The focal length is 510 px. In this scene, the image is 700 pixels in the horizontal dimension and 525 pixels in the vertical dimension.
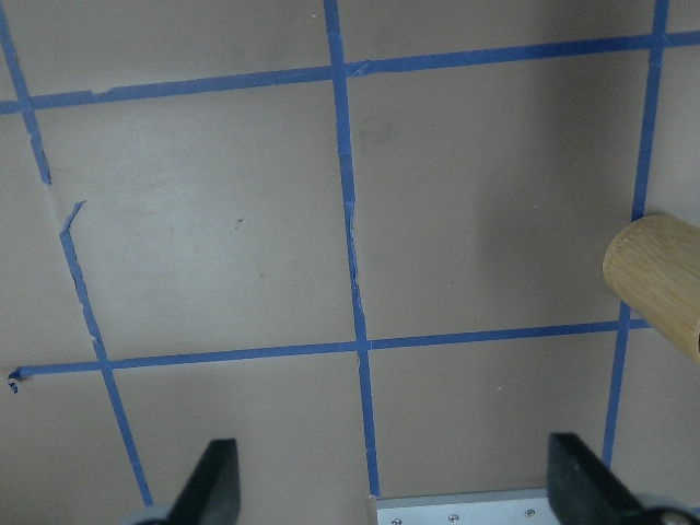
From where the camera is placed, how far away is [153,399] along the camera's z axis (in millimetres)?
495

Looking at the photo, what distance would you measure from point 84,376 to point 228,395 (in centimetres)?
13.7

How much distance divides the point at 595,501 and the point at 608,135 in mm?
354

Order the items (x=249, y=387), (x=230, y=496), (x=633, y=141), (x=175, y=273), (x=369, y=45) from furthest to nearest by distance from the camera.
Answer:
(x=249, y=387)
(x=175, y=273)
(x=633, y=141)
(x=369, y=45)
(x=230, y=496)

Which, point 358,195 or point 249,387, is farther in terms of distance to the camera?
point 249,387

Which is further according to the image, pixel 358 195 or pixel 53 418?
pixel 53 418

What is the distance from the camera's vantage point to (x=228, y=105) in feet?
1.289

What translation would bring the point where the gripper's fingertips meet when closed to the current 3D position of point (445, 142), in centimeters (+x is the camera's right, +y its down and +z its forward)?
(6.2, -15.2, 24.2)

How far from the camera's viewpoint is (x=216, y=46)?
377 mm

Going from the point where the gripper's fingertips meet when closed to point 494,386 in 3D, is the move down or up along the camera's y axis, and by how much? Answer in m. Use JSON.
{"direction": "down", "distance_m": 0.061}

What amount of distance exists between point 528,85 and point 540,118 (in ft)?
0.089

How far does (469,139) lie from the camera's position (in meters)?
0.401

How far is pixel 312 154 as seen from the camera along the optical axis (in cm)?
40.6

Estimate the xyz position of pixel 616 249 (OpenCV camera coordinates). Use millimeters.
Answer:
(220, -11, 423)

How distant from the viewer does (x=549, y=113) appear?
0.393 meters

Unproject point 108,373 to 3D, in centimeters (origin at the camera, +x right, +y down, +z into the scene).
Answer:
(-23.2, 10.6, 48.4)

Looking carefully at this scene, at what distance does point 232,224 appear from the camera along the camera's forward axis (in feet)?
1.405

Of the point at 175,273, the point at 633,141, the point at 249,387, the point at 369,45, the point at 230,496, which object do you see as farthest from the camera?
the point at 249,387

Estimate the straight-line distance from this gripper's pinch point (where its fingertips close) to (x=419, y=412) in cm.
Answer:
35.5

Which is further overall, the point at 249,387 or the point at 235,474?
the point at 249,387

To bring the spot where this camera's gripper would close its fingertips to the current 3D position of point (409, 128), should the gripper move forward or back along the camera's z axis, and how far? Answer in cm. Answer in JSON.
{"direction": "forward", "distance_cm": 23.8}

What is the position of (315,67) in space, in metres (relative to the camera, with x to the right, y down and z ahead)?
(-0.028, -0.147, 0.382)

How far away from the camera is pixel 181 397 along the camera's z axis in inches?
19.44

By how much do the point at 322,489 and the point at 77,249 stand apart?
338 millimetres

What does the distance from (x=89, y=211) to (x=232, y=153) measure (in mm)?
133

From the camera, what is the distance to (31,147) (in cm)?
40.6

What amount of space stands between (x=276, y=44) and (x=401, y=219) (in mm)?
167
